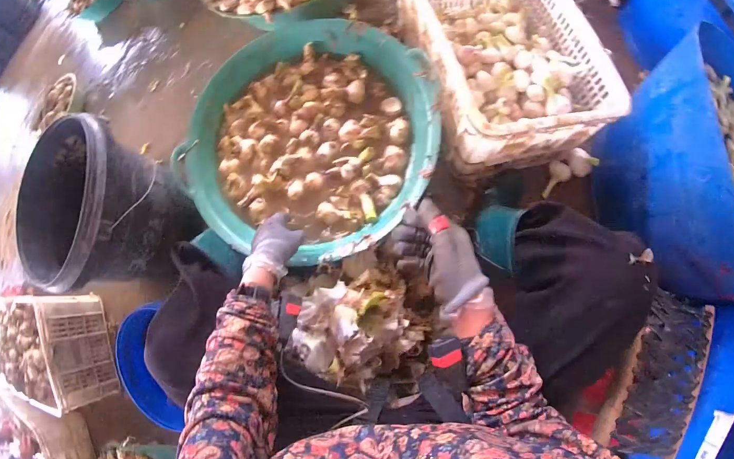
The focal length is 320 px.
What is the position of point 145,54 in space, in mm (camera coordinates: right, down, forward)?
(-797, -632, 832)

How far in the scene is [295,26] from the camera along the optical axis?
642mm

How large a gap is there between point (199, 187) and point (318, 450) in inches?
21.55

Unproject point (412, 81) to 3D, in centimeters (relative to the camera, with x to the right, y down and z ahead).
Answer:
(9.3, -29.0, 58.2)

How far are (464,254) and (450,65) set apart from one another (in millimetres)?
321

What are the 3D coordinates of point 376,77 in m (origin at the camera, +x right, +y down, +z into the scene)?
(0.024, -0.332, 0.649)

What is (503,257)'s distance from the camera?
1.587 ft

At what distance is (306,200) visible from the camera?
2.059 feet

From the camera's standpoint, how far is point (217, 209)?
1.964ft

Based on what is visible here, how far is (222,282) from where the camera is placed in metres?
0.47

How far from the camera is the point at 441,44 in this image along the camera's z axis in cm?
47.4

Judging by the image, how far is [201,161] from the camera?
0.62 m

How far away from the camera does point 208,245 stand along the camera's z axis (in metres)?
0.53

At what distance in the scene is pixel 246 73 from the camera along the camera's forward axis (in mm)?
643
